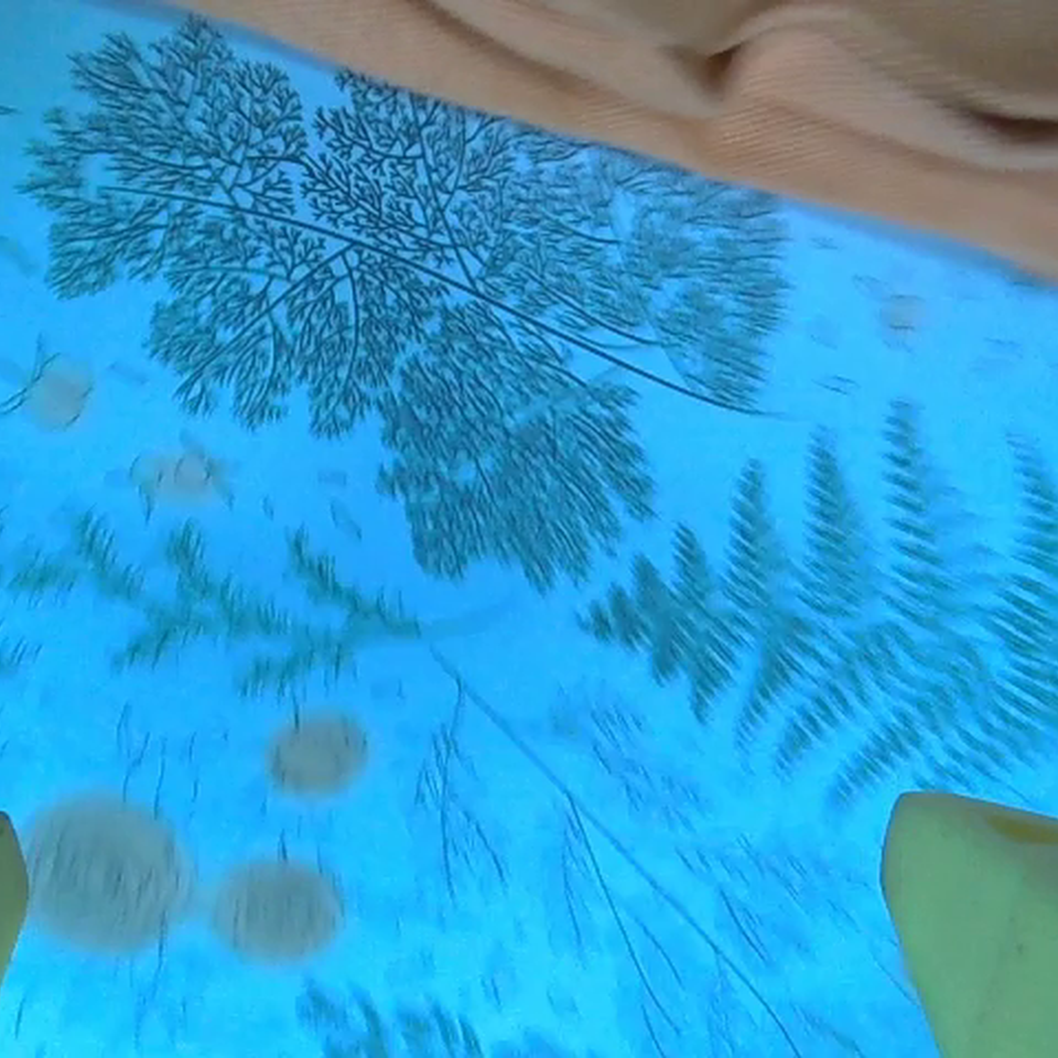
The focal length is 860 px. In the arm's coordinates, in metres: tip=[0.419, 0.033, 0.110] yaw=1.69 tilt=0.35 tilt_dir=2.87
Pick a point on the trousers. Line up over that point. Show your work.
Trousers: at (776, 91)
Where the gripper would land: (384, 634)
Gap right in the picture ≈ 0.073 m
Gap up in the picture ≈ 0.105 m
Picture right, in the arm's axes = (cos(yaw), sin(yaw)) = (cos(1.69), sin(1.69)) = (-0.119, 0.993)
Picture up, in the arm's axes = (-sin(yaw), cos(yaw)) = (-0.993, -0.119)
Move = gap right × picture right + gap up × picture up = 0.073 × (-0.119, 0.993) + 0.105 × (-0.993, -0.119) = (-0.113, 0.060) m
Target = tip + move = (0.419, 0.033) + (-0.113, 0.060) = (0.306, 0.093) m
Length of the move = √((-0.113)² + 0.060²) = 0.128 m
Lined up to begin with (within 0.02 m)? 0.128 ≥ 0.02, so no
